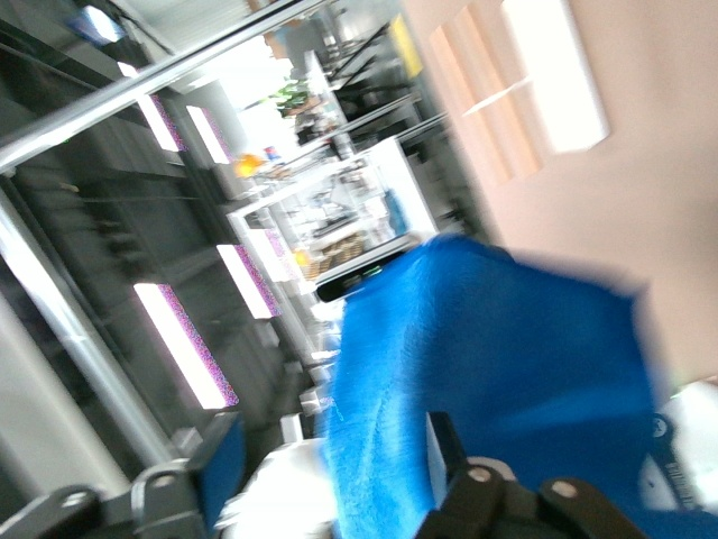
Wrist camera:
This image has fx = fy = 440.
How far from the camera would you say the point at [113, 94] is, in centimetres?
101.2 cm

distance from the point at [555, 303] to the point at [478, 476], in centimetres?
13.5 cm

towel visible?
yes

